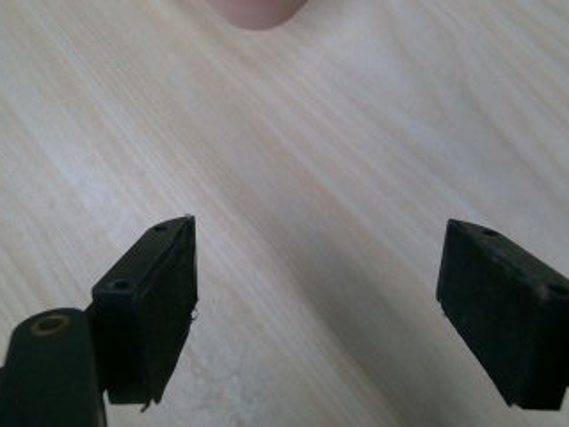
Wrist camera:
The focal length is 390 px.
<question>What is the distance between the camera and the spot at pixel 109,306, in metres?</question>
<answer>I'd estimate 0.065 metres.</answer>
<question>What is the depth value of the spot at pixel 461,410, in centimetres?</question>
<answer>The spot at pixel 461,410 sits about 14.0 centimetres away.</answer>
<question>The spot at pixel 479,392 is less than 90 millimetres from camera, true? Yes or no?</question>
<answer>No.</answer>
